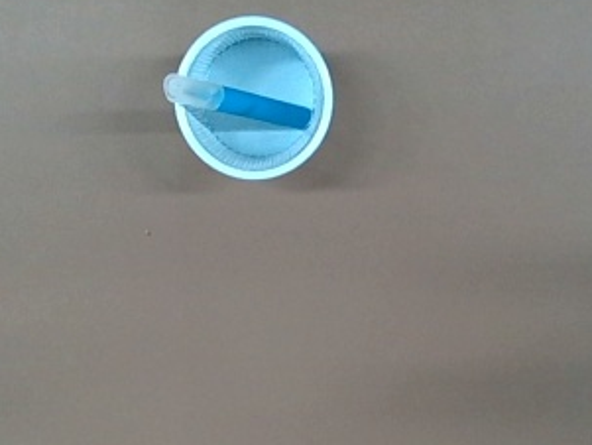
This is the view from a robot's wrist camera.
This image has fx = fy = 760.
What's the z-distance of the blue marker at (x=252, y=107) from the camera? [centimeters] 47.6 centimeters.
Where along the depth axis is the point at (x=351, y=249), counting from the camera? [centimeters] 55.7 centimeters.
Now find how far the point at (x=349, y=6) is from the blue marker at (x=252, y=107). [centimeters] 11.0 centimeters.
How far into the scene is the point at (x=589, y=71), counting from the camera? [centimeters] 53.9 centimeters.
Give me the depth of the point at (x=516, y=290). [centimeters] 56.3 centimeters.
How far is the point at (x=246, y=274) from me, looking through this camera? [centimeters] 55.9 centimeters.
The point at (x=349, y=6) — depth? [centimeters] 53.1 centimeters.
